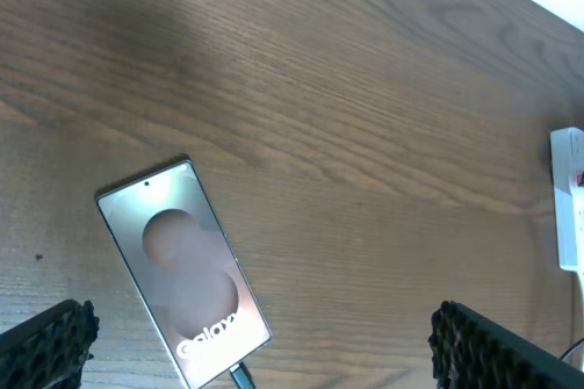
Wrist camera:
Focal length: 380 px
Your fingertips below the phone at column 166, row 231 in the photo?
yes
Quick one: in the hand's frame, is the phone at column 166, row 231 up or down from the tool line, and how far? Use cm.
8.2 down
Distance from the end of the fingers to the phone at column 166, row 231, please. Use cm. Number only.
20.5
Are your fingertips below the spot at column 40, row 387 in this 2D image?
no
